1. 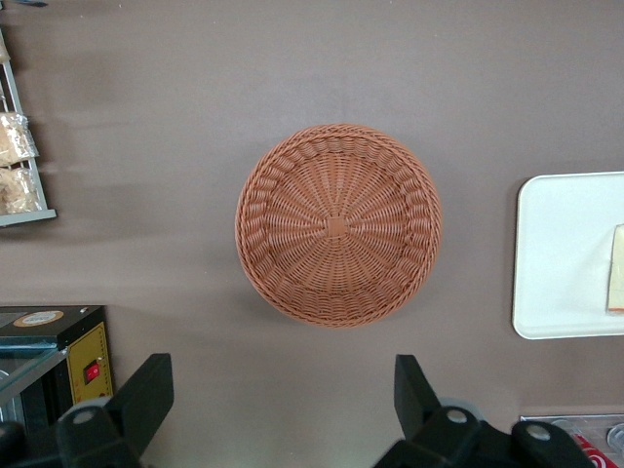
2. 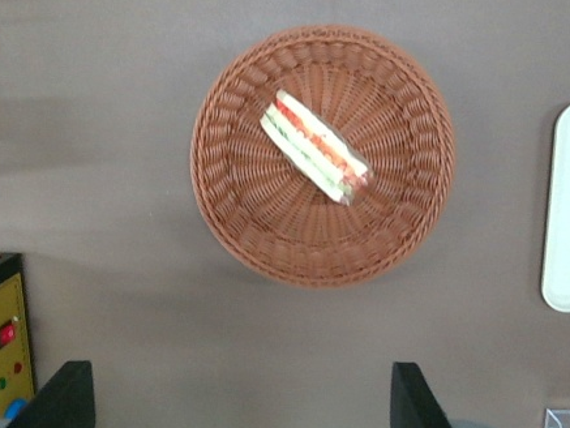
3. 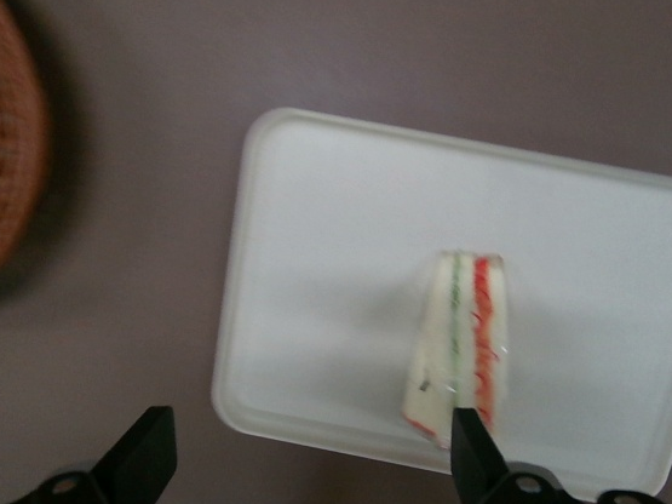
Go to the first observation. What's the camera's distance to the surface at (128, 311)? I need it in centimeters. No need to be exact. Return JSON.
{"result_cm": 62}
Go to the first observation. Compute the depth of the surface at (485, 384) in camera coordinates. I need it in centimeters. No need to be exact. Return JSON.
{"result_cm": 64}
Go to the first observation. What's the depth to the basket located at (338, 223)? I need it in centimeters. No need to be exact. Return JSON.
{"result_cm": 58}
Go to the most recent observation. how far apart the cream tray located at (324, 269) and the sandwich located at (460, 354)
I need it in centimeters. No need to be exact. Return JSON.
{"result_cm": 13}
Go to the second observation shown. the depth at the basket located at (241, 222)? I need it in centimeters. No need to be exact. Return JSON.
{"result_cm": 61}
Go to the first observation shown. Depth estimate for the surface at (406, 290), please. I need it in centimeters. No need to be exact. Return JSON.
{"result_cm": 56}
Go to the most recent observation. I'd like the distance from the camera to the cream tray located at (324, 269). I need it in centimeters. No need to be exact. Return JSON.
{"result_cm": 38}
